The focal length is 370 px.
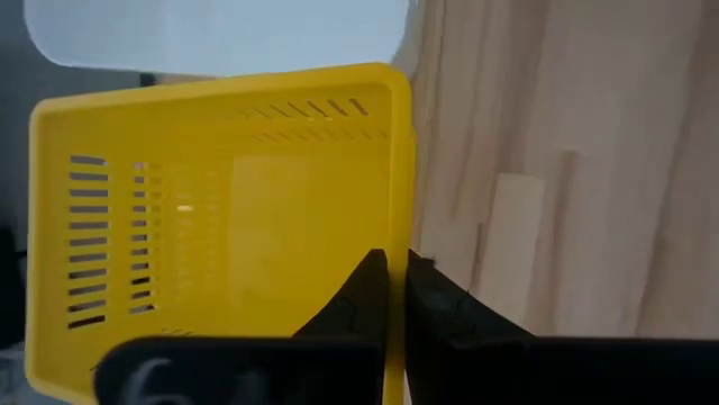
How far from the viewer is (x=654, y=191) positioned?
307 millimetres

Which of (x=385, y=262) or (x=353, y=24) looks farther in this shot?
(x=353, y=24)

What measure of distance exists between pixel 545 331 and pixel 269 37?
409mm

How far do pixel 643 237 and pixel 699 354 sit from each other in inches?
13.83

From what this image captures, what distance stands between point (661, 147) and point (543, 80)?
0.11m

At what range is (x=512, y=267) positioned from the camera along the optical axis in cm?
34.7

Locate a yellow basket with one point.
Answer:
(226, 214)

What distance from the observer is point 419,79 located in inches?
13.75

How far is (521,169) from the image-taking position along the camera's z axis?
334mm

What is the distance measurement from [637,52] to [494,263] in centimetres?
21.5

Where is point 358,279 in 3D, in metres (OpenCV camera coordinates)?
(-0.001, 0.017, 0.083)

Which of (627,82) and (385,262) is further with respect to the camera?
(627,82)

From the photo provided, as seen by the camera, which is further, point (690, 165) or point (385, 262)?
point (690, 165)

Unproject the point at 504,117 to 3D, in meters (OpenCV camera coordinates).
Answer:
(0.131, -0.080, 0.332)

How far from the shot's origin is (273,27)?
38.5 cm

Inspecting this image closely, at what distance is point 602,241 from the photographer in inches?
12.71

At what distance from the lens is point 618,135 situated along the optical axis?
309 mm

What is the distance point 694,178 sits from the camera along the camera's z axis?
298mm
